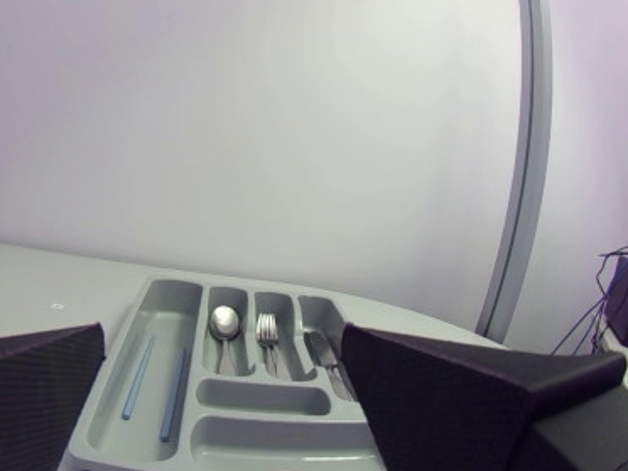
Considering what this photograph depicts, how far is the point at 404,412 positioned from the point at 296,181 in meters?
0.74

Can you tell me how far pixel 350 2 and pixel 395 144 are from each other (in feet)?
1.08

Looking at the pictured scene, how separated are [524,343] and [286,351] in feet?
2.86

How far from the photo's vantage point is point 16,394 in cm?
4.8

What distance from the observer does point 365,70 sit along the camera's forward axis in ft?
2.54

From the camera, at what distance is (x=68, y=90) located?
0.64 m

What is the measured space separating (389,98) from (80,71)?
664 mm

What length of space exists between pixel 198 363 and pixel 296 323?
0.604 ft

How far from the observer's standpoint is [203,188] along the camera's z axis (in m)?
0.75

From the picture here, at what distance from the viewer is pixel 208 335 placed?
19.74 inches

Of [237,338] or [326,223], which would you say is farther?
[326,223]

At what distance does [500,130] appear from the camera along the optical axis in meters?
0.88

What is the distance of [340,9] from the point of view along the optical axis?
2.394 feet

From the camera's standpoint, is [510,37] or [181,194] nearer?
[181,194]

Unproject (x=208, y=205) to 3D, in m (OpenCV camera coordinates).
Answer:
(-0.214, -0.063, 0.762)

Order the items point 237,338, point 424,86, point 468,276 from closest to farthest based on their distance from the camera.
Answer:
point 237,338
point 424,86
point 468,276

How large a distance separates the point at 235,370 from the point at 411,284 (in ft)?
1.91

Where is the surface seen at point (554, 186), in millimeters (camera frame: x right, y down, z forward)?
(701, -134, 939)

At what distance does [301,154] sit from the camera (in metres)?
0.78

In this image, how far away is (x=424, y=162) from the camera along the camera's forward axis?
0.85 m

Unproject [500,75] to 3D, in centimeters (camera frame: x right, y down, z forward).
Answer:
(50.5, -40.1, 85.3)

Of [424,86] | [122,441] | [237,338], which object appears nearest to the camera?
[122,441]

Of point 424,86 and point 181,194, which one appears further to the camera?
point 424,86
